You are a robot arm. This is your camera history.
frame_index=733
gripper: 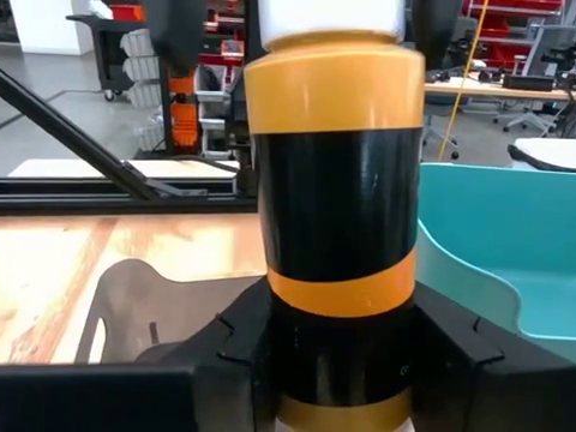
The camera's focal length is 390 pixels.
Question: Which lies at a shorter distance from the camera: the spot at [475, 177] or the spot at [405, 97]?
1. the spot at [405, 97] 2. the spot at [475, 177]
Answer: 1

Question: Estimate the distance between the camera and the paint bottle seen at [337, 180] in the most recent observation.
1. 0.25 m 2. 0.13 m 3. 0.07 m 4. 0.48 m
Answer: 3

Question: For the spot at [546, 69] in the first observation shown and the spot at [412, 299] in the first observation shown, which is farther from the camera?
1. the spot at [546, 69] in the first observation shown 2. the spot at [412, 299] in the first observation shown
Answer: 1

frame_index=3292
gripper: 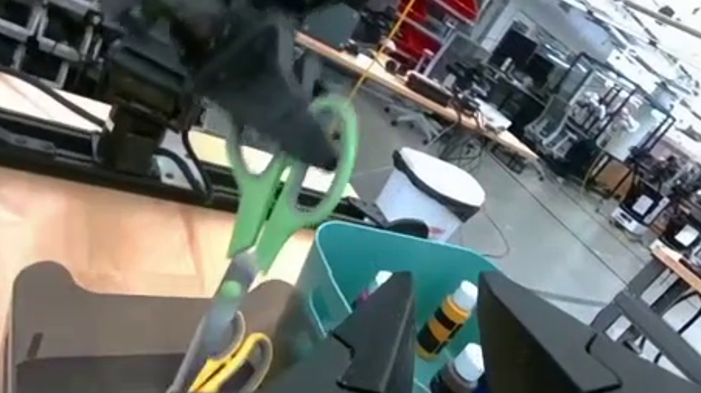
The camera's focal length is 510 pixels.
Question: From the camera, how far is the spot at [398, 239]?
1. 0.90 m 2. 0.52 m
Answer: 2

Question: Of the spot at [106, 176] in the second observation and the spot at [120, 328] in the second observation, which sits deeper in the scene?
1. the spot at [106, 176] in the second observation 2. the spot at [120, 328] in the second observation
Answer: 1

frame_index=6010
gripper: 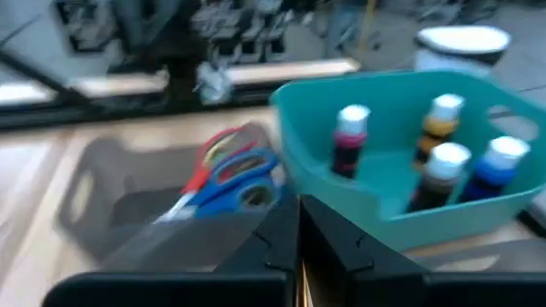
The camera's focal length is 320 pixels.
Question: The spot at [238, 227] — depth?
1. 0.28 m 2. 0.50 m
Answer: 1

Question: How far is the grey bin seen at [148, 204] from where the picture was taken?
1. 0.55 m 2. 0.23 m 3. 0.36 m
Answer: 3

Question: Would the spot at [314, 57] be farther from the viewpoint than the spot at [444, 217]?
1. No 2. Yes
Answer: 2

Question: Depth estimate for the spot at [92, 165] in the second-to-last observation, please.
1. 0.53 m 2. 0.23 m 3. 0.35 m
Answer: 1

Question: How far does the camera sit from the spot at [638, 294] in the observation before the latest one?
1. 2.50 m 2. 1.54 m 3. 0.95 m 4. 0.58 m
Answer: 1

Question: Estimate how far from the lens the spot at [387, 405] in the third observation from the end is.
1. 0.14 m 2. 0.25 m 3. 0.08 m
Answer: 3

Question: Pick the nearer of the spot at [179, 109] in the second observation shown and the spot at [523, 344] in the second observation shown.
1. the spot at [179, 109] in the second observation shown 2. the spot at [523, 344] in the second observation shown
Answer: 2

